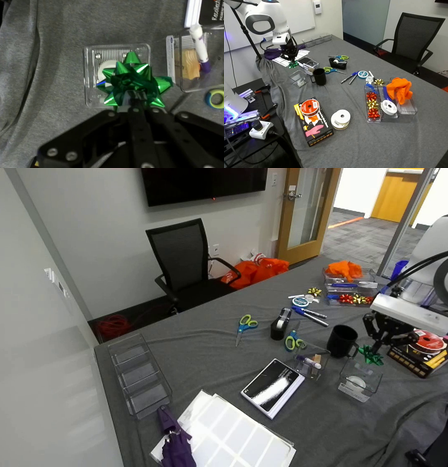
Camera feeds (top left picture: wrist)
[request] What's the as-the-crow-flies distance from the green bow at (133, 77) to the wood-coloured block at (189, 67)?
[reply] Approximately 17.1 centimeters
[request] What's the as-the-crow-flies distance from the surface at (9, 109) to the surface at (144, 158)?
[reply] Approximately 31.9 centimeters
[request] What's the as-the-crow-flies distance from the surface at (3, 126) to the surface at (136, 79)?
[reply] Approximately 29.9 centimeters
